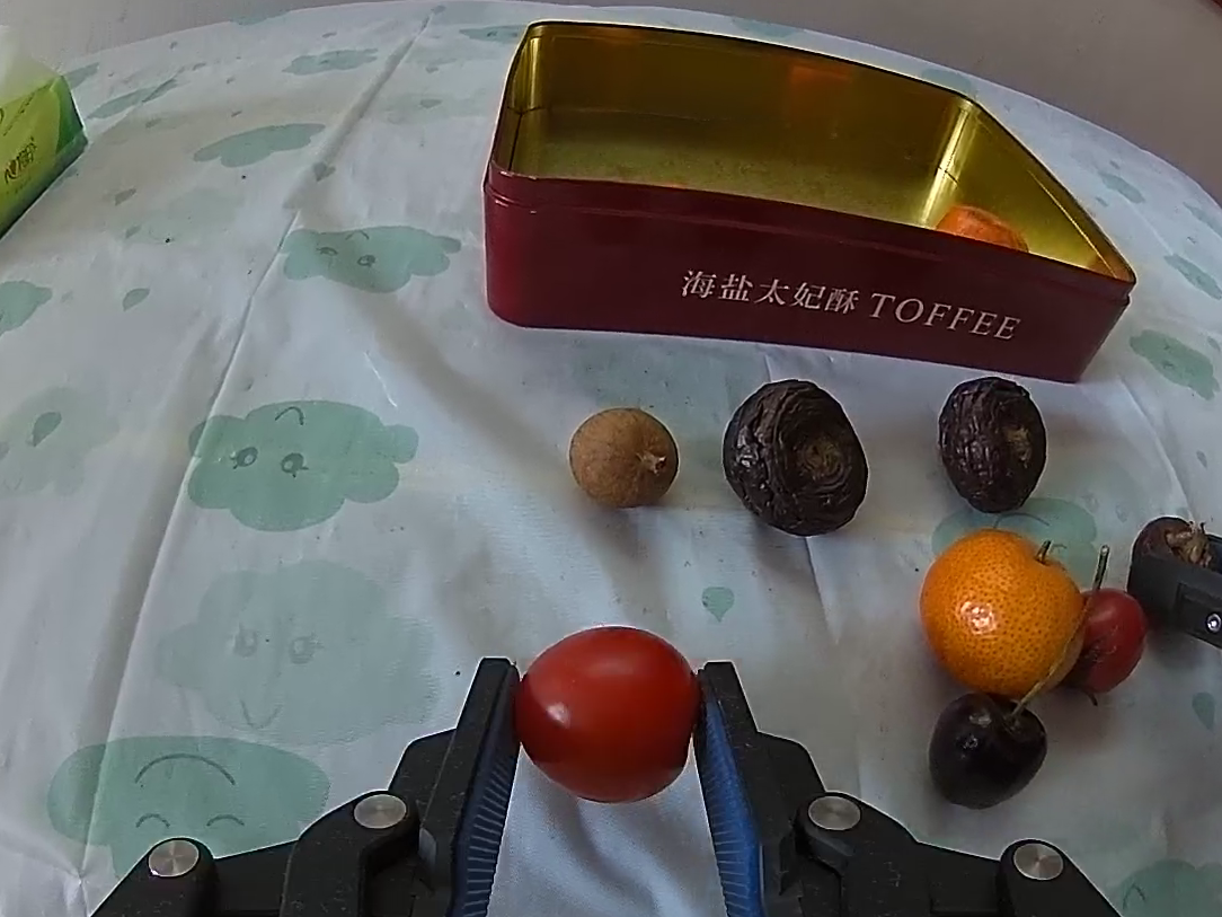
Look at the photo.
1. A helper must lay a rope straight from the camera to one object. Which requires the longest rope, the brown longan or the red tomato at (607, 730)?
the brown longan
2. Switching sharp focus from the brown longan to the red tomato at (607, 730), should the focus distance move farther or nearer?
nearer
